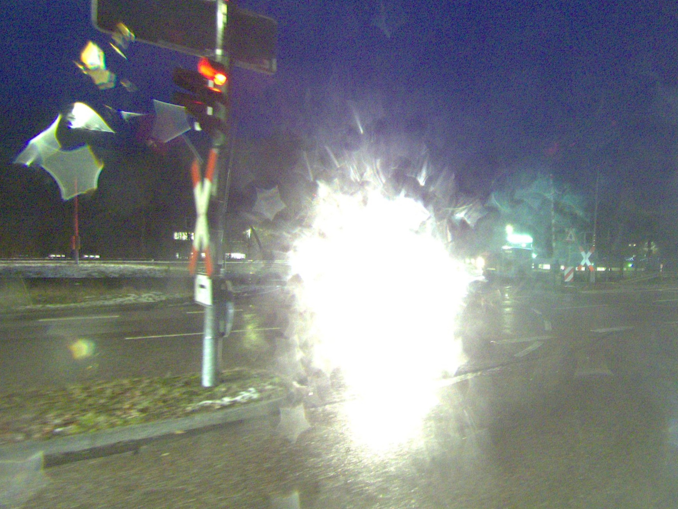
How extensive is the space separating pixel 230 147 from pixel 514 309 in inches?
379

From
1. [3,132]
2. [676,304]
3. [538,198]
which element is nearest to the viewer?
[676,304]

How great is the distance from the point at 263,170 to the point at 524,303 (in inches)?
1664

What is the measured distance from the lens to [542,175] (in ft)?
71.3

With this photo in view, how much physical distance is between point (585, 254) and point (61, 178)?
58.3 metres

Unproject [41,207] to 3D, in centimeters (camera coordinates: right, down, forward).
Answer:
(-3191, -490, 4759)

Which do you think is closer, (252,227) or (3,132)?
(3,132)

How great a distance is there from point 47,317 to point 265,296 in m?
6.07

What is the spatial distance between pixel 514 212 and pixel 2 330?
2148 cm

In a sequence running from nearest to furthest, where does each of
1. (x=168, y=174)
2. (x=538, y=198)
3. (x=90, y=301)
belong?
(x=168, y=174) < (x=90, y=301) < (x=538, y=198)

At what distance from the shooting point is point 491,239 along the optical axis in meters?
44.3

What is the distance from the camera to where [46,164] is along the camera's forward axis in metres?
47.7

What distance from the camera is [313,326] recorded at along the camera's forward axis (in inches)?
364

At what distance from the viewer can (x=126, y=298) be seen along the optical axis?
12.5m

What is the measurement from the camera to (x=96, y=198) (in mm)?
49826

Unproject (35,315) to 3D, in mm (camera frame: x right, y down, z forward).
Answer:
(-7250, 1395, 10588)

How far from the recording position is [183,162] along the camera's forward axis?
15.1 feet

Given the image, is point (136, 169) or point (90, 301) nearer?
point (90, 301)

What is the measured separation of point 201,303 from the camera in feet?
14.6

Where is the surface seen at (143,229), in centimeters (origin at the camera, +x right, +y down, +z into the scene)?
(-2107, -256, 4723)

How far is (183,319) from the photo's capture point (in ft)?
14.3

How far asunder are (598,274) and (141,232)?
43287mm

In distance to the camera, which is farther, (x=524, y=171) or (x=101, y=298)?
(x=524, y=171)
